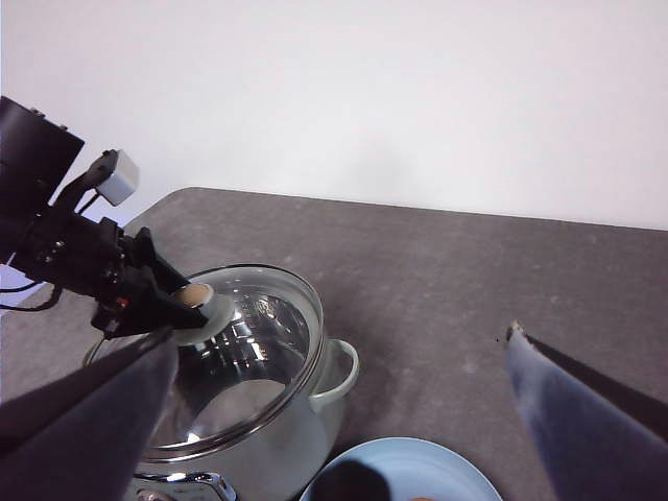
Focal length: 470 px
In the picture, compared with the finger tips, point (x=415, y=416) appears lower.
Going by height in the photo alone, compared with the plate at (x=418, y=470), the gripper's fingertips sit higher.
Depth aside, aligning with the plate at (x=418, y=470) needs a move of 7.6cm right and 30.2cm down.
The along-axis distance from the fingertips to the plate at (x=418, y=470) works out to 24.2cm.
